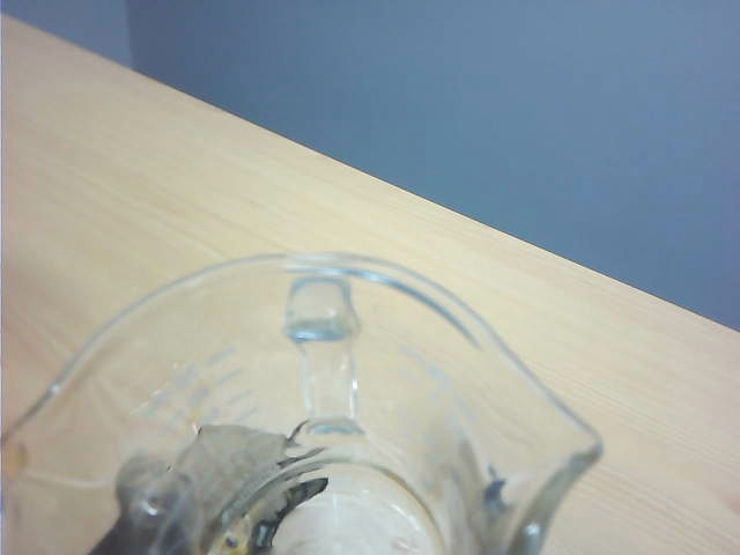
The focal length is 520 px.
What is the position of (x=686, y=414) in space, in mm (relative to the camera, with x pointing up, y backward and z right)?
(-99, -379, 222)

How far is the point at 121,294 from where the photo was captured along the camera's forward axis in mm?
377

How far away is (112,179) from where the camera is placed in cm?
48.5

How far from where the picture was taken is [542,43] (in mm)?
560

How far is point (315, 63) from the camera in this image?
0.710 metres

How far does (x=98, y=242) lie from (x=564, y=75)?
483mm

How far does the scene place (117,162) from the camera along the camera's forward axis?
509mm

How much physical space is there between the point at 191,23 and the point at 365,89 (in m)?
0.310

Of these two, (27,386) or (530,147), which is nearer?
(27,386)

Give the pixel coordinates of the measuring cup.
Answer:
(324,383)

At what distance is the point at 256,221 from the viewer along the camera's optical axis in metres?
0.474

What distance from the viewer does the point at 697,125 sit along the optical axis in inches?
20.73

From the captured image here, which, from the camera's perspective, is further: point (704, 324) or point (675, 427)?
point (704, 324)

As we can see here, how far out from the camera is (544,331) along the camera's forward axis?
42.4 centimetres

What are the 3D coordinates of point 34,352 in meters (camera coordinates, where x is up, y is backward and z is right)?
(-0.047, -0.326, -0.212)

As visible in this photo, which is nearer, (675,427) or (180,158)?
(675,427)

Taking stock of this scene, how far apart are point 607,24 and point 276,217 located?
37.8 cm

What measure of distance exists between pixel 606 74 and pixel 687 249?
20.6 centimetres
